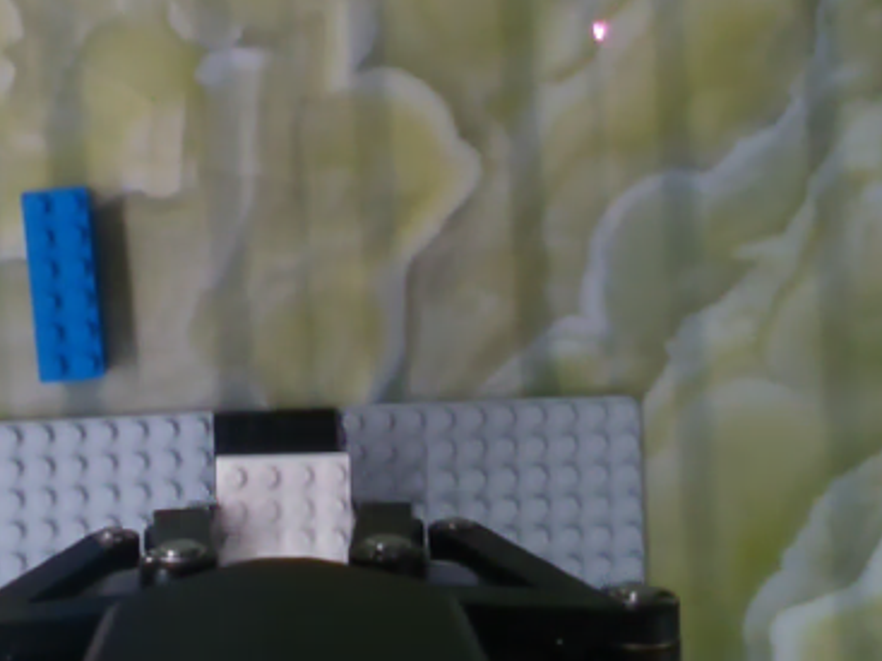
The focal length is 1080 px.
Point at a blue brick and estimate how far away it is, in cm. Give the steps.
Location: (58, 207)
Edges: (55, 191), (74, 380)
Size in the image = sqrt((74 - 55)**2 + (380 - 191)**2) = 190 px
Actual size ~ 4.8 cm
Depth = focal length * actual size / size in the image = 1080 * 4.8 / 190 = 27.3 cm
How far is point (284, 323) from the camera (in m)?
0.285
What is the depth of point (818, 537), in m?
0.292
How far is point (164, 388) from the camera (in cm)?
28.3
